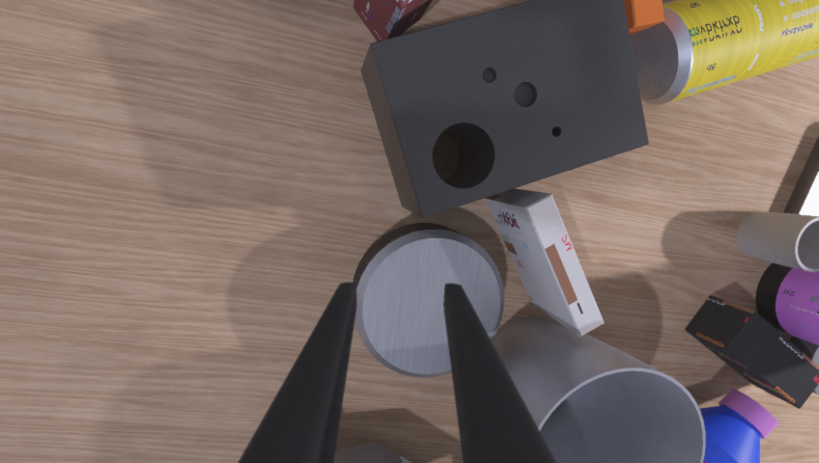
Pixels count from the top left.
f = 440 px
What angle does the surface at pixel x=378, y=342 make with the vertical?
88°
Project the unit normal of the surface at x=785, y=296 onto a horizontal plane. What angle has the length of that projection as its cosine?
0°
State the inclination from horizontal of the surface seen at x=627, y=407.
84°
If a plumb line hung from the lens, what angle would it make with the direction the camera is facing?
14°
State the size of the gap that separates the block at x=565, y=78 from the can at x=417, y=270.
1.1 cm
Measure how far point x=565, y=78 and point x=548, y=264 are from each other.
9.1 cm
